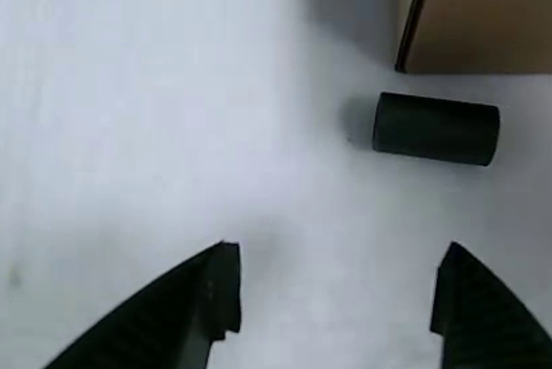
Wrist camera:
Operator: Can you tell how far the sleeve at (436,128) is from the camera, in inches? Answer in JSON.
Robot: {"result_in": 7.0}
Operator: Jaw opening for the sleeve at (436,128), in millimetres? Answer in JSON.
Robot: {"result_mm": 18}
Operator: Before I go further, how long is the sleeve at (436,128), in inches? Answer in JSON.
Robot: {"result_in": 1.4}
